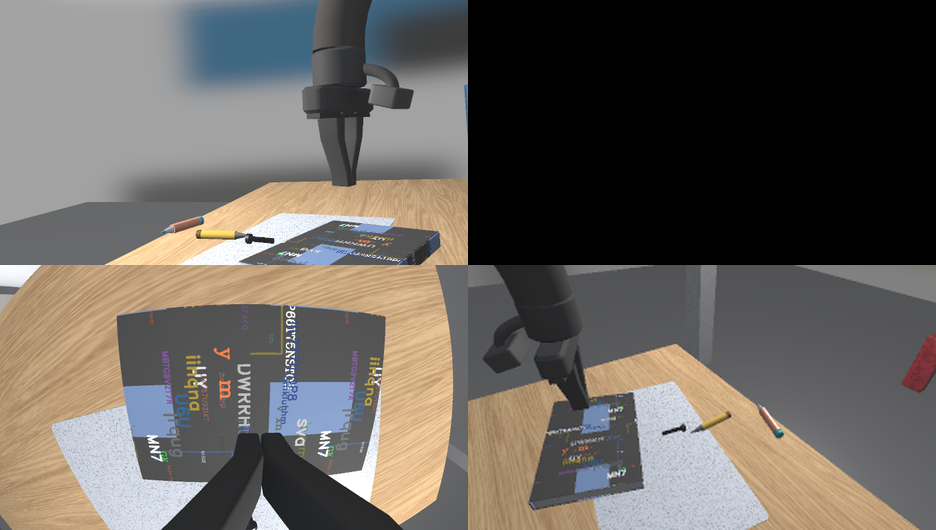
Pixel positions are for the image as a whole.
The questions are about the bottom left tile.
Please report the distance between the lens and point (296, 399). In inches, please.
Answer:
6.7 inches
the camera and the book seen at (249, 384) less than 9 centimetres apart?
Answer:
no
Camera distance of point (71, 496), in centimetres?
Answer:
23.5 centimetres
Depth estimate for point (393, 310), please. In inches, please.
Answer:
6.6 inches
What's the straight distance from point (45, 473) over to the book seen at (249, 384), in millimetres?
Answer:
315 millimetres
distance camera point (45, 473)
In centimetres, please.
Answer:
22.4 centimetres
